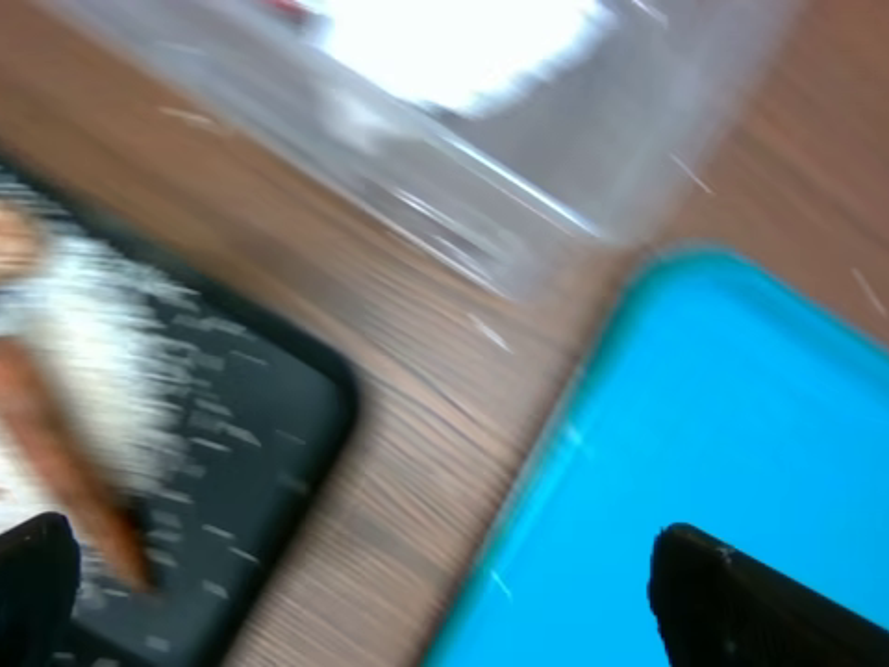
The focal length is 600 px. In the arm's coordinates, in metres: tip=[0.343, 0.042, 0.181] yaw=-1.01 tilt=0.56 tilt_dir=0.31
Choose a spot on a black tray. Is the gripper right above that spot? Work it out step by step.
Black tray: pixel (287, 395)
Where the gripper would land: (303, 442)
Error right in the image ≈ -0.007 m
Error up in the image ≈ 0.021 m
Image right, in the arm's axes = (cos(yaw), sin(yaw)) = (cos(-1.01), sin(-1.01)) = (0.532, -0.847)
Image up, in the arm's axes = (-sin(yaw), cos(yaw)) = (0.847, 0.532)
Move = error right × image right + error up × image up = -0.007 × (0.532, -0.847) + 0.021 × (0.847, 0.532) = (0.014, 0.017) m
Goal = tip + move = (0.343, 0.042) + (0.014, 0.017) = (0.357, 0.059) m
Length of the move = √(0.014² + 0.017²) = 0.022 m
Lined up (within 0.02 m)? 0.022 ≥ 0.02, so no
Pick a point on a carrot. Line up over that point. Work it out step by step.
Carrot: pixel (8, 386)
Where the gripper would land: (303, 442)
Error right in the image ≈ -0.118 m
Error up in the image ≈ 0.025 m
Image right, in the arm's axes = (cos(yaw), sin(yaw)) = (cos(-1.01), sin(-1.01)) = (0.532, -0.847)
Image up, in the arm's axes = (-sin(yaw), cos(yaw)) = (0.847, 0.532)
Move = error right × image right + error up × image up = -0.118 × (0.532, -0.847) + 0.025 × (0.847, 0.532) = (-0.042, 0.113) m
Goal = tip + move = (0.343, 0.042) + (-0.042, 0.113) = (0.301, 0.155) m
Length of the move = √((-0.042)² + 0.113²) = 0.121 m
Lined up before the move (within 0.02 m)? 0.121 ≥ 0.02, so no
